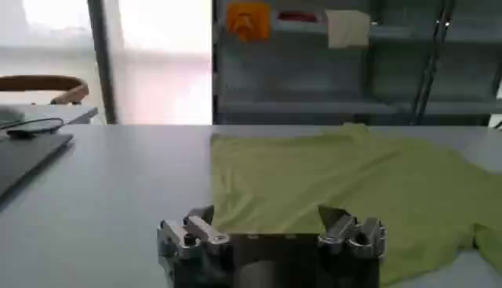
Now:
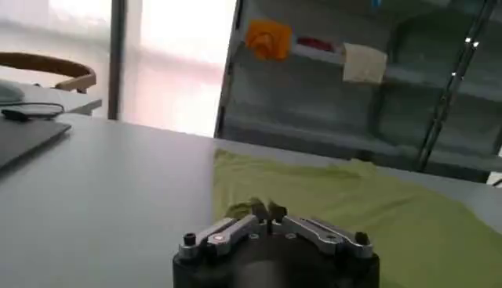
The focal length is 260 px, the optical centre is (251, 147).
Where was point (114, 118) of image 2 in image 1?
[112, 122]
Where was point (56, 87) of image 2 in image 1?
[52, 103]
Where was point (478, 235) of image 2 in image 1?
[465, 174]
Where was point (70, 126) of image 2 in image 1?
[72, 136]
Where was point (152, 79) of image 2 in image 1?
[143, 79]
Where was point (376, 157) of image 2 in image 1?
[372, 118]
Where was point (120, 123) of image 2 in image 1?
[119, 125]
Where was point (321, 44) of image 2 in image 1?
[302, 15]
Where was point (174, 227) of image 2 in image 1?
[181, 208]
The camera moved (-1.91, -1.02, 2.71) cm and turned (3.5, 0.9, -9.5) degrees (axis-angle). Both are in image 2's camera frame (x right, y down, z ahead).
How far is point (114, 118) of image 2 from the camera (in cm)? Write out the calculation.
Match in image 1: (112, 122)
Lens distortion: small
With the camera's turn undone = (112, 122) rotated by (-3.5, -0.9, 9.5) degrees = (112, 115)
Shift in y = 115 − 118 = -3 px, too small to triangulate
Depth ≈ 170.5 cm
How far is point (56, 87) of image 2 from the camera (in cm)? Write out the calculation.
Match in image 1: (52, 103)
Lens distortion: small
With the camera's turn undone = (52, 103) rotated by (-3.5, -0.9, 9.5) degrees = (57, 86)
Shift in x = 57 − 56 = 1 px, too small to triangulate
Depth ≈ 115.0 cm
